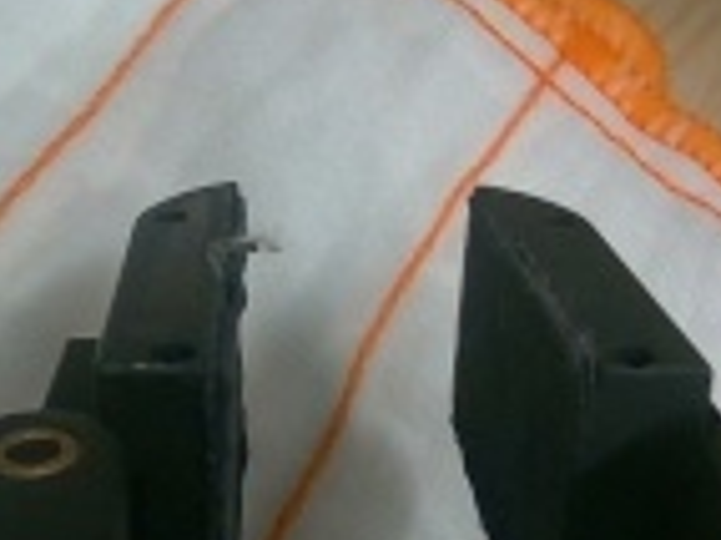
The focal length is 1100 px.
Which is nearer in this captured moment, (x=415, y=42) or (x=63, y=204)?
(x=63, y=204)

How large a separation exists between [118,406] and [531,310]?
3.3cm

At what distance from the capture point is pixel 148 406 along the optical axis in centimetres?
7.4

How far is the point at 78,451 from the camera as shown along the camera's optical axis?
7.0cm

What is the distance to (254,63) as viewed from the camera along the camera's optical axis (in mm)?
152

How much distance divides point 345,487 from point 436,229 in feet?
0.126

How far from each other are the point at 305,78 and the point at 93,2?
0.031 m

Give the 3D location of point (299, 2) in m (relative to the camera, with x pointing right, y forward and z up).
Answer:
(-0.009, 0.159, 0.039)

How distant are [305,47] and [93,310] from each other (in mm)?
52

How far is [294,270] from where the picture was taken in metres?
0.139

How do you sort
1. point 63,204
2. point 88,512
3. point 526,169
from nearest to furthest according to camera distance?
point 88,512 < point 63,204 < point 526,169

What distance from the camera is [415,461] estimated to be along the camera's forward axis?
133 mm

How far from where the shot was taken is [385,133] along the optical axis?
0.501 feet

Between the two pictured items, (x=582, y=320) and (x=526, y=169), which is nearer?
(x=582, y=320)

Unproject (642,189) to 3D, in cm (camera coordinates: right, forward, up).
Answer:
(4.0, 16.3, 1.2)

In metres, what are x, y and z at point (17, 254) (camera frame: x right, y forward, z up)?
(-0.041, 0.128, 0.002)

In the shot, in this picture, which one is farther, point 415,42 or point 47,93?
point 415,42

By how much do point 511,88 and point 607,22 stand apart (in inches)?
0.92

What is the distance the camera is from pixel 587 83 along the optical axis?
0.555ft

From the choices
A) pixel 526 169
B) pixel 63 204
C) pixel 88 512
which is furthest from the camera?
pixel 526 169

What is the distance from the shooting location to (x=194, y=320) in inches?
3.14

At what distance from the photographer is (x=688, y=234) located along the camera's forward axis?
0.528ft
